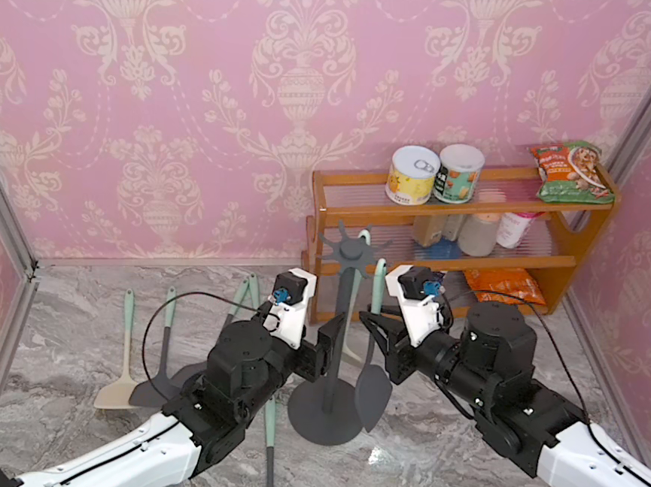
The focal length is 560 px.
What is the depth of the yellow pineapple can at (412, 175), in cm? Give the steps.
True span ≈ 9.8 cm
Endpoints: (412, 144), (412, 206)
Span in the image = 206 - 144 = 62 px
Depth = focal length · true span / span in the image = 560 · 9.8 / 62 = 88.5 cm
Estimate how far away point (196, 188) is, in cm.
110.6
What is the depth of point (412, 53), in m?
0.901
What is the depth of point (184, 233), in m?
1.199
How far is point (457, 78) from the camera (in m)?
0.933
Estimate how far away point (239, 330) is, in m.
0.607
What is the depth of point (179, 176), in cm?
108.5
